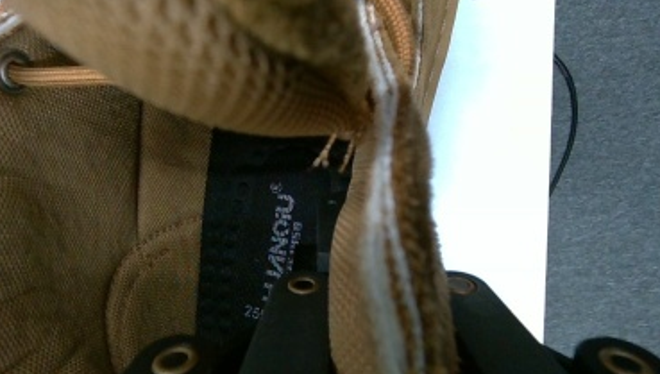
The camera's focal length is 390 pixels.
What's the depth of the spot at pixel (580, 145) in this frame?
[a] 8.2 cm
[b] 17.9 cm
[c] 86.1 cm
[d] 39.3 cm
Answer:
[c]
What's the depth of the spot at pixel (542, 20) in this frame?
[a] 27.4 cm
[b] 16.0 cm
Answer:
[a]
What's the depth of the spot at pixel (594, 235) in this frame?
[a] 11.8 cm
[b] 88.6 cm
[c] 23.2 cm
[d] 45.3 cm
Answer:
[b]
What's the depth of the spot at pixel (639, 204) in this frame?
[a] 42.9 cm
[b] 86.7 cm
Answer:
[b]
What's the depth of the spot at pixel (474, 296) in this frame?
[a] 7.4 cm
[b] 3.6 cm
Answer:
[a]
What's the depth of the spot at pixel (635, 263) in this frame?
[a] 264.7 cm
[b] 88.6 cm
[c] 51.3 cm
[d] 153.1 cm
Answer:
[b]
